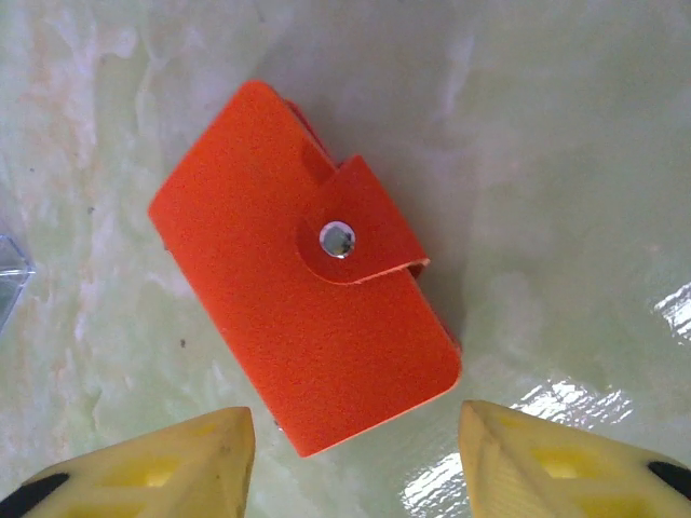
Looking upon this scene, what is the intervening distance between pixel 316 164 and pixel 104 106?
10.9cm

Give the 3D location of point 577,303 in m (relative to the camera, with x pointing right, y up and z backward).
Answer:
(0.061, -0.012, -0.111)

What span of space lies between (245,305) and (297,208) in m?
0.037

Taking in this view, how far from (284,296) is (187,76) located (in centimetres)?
8.8

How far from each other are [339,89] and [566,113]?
6.3 cm

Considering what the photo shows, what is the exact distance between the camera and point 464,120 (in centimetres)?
11.3

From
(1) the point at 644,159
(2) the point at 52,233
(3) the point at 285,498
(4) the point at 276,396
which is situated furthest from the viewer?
(2) the point at 52,233

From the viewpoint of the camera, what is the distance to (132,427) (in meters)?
0.201

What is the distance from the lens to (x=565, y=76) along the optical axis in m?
0.102

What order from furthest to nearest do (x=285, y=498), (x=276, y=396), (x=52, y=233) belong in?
(x=52, y=233), (x=285, y=498), (x=276, y=396)

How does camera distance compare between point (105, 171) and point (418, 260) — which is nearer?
point (418, 260)

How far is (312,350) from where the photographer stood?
0.124 meters

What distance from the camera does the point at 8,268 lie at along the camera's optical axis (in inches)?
8.20

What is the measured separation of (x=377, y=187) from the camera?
115mm

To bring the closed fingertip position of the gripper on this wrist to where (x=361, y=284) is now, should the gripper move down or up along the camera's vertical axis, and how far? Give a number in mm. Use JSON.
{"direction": "up", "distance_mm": 30}

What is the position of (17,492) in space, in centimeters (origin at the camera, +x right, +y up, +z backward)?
(-4.8, -3.4, -6.1)

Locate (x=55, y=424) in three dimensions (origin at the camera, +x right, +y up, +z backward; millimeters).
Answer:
(-162, -91, -230)

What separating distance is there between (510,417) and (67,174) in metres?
0.199

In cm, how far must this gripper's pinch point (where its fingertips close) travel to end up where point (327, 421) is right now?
3.6

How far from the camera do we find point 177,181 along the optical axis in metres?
0.136

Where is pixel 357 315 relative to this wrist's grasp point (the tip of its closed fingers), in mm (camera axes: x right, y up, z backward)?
(1, 21, -24)

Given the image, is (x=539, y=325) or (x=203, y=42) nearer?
(x=539, y=325)

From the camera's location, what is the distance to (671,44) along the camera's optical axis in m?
0.093

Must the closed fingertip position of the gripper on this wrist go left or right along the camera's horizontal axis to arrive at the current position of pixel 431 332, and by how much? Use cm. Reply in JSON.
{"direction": "right", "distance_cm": 2.0}

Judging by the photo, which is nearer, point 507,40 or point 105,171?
point 507,40

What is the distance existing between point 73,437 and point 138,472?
199 mm

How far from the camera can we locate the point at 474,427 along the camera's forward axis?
3.25 inches
